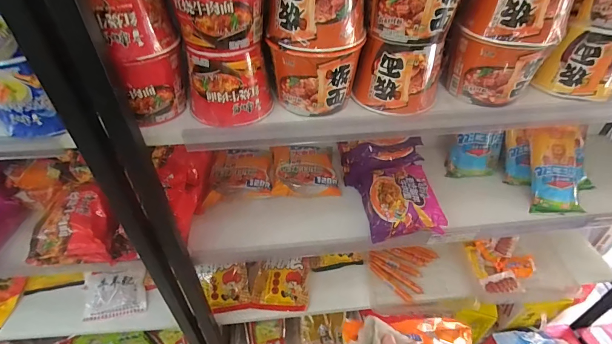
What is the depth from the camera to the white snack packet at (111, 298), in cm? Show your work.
Edge pixels: (85, 295), (146, 295)
True size across the line of sight ≈ 16.9 cm
Apparent size = 146 - 85 = 61 px
Focal length ≈ 340 px
Depth = focal length * true size / apparent size = 340 * 16.9 / 61 = 94.2 cm
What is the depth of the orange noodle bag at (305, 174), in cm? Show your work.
Edge pixels: (272, 172), (336, 172)
True size across the line of sight ≈ 15.8 cm
Apparent size = 336 - 272 = 64 px
Depth = focal length * true size / apparent size = 340 * 15.8 / 64 = 83.9 cm
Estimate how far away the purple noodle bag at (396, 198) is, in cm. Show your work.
Edge pixels: (345, 178), (447, 224)
True size across the line of sight ≈ 24.7 cm
Apparent size = sqrt((447 - 345)^2 + (224 - 178)^2) = 112 px
Depth = focal length * true size / apparent size = 340 * 24.7 / 112 = 75.0 cm
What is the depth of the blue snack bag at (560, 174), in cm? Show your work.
Edge pixels: (556, 126), (556, 212)
True size across the line of sight ≈ 20.3 cm
Apparent size = 212 - 126 = 86 px
Depth = focal length * true size / apparent size = 340 * 20.3 / 86 = 80.3 cm
